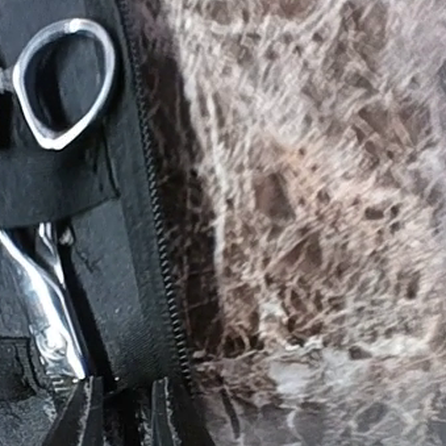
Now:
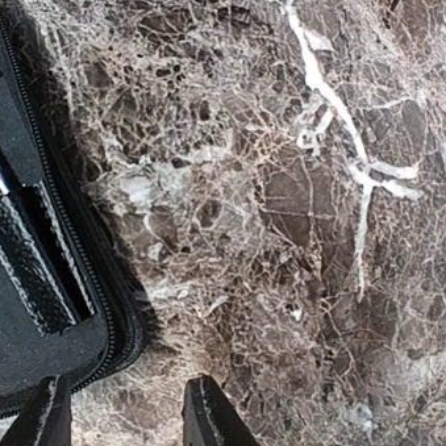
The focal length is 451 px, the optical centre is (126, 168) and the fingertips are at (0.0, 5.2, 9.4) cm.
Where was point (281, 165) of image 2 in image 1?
out of view
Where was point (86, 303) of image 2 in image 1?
out of view
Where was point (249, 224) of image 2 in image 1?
[410, 432]
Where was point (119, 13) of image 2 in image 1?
[324, 88]
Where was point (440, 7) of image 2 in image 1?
out of view
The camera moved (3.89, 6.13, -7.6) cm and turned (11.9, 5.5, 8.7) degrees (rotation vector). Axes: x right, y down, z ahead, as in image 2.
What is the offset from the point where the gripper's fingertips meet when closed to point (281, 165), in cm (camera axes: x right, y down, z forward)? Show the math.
In image 1: out of view, so can't triangulate
Depth: about 16.5 cm
Right of the camera: about 5.9 cm
Down from the camera: about -0.1 cm
From the fingertips = (right, down, depth) - fingertips = (5.9, -0.1, 16.5) - (0.0, 5.2, 9.4) = (5.9, -5.3, 7.1) cm
Would closing now pinch that exact spot? no
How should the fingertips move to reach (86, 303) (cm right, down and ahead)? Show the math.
In image 1: out of view, so can't triangulate
Depth: about 15.7 cm
Right of the camera: about -1.4 cm
Down from the camera: about 4.9 cm
From the fingertips = (right, down, depth) - fingertips = (-1.4, 4.9, 15.7) - (0.0, 5.2, 9.4) = (-1.4, -0.3, 6.3) cm
Would closing now pinch that exact spot? no
